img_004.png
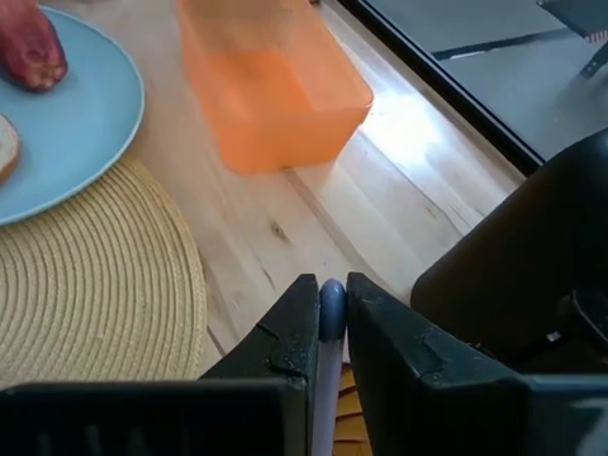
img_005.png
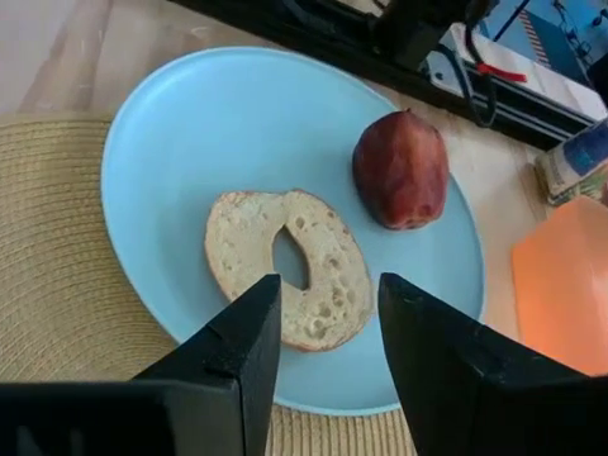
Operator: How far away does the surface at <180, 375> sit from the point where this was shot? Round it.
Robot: ~0.06 m.
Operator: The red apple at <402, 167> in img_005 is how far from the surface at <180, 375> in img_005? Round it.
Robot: ~0.23 m.
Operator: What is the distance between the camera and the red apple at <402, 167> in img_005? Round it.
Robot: ~0.27 m.
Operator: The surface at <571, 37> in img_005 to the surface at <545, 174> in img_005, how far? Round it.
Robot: ~3.23 m.
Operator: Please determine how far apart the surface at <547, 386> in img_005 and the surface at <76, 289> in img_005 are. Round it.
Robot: ~0.20 m.
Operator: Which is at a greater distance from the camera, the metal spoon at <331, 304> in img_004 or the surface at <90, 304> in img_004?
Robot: The surface at <90, 304> in img_004.
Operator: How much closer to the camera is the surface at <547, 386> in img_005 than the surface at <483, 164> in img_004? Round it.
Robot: 0.38 m.
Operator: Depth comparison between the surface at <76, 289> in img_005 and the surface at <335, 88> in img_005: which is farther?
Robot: The surface at <335, 88> in img_005.
